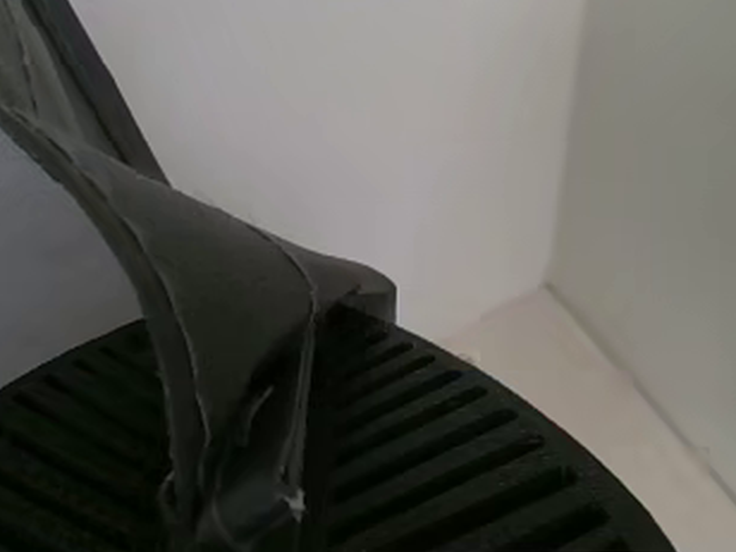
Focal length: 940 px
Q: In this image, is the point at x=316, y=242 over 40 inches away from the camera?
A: No
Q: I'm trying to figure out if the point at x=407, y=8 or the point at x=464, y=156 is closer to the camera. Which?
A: point at x=407, y=8
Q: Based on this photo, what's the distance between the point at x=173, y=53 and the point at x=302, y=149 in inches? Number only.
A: 3.4
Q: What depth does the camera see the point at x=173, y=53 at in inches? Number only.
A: 13.4
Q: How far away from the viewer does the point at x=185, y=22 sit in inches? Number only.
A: 13.2
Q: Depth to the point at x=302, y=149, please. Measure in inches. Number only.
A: 16.2
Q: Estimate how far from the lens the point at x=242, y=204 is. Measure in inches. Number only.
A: 16.4
